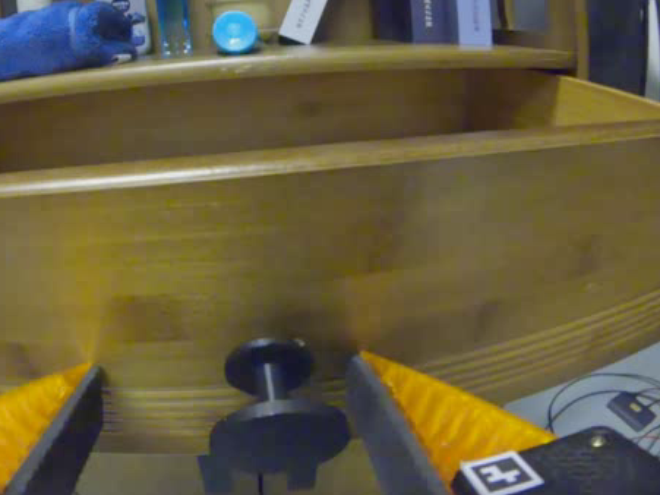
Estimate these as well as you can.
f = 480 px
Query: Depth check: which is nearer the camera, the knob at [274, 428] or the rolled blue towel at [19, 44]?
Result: The knob
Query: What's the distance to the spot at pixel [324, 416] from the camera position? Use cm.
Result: 12.2 centimetres
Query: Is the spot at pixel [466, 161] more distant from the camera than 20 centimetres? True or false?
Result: False
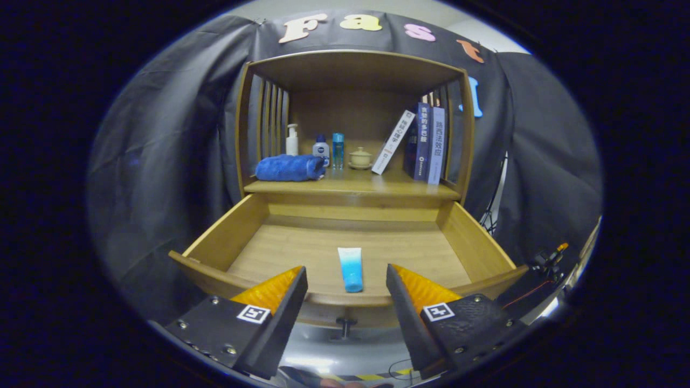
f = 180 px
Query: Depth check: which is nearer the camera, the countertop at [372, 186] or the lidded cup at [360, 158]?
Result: The countertop
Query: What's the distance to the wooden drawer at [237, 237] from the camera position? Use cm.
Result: 31.4 centimetres
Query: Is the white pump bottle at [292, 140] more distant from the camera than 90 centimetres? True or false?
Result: False
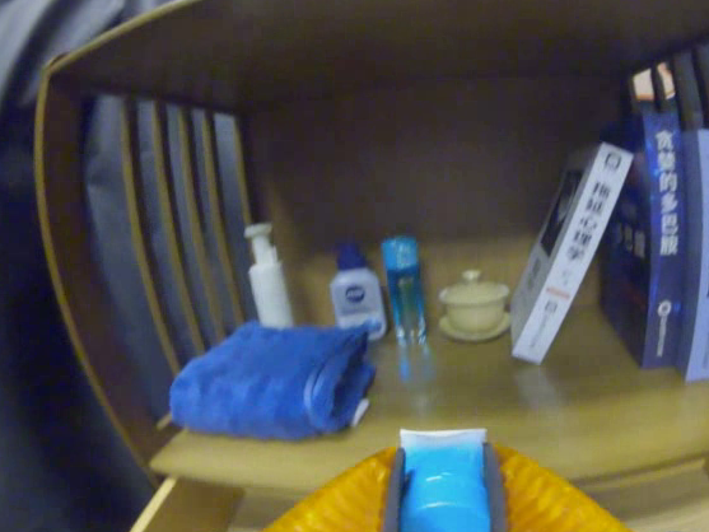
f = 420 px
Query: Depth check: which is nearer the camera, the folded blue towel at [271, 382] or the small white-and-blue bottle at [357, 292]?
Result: The folded blue towel
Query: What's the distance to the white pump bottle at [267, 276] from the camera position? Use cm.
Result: 49.1 centimetres
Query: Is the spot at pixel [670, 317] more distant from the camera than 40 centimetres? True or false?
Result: False
